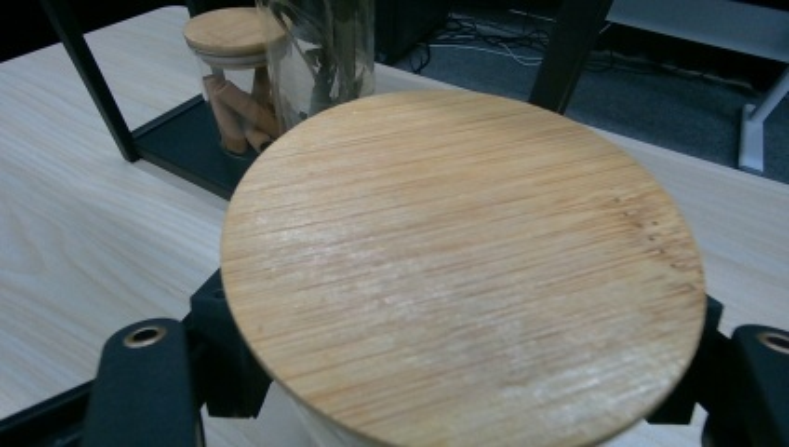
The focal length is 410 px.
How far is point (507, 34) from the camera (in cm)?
205.8
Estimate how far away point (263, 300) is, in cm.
6.1
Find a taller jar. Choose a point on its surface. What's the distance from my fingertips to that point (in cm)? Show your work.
Where the fingertips would meet: at (425, 246), depth: about 11.2 cm
Taller jar: at (320, 60), depth: about 22.5 cm
Ahead = object depth - fingertip depth = 22.5 - 11.2 = 11.3 cm
Right of the fingertips: about -4.9 cm
Down from the fingertips: about -9.7 cm
Straight-line distance = sqrt(ahead^2 + right^2 + down^2) = sqrt(11.3^2 + (-4.9)^2 + (-9.7)^2) = 15.7 cm
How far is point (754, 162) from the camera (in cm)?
137.1
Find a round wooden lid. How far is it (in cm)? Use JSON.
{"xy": [464, 274], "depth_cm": 6.5}
